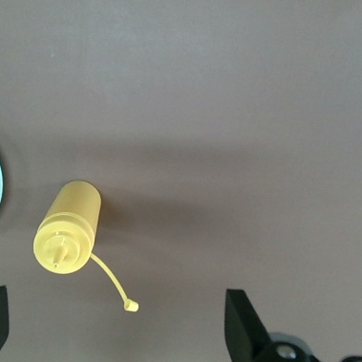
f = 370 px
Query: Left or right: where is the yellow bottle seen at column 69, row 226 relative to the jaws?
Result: Looks like left.
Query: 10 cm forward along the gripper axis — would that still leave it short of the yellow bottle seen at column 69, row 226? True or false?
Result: True.
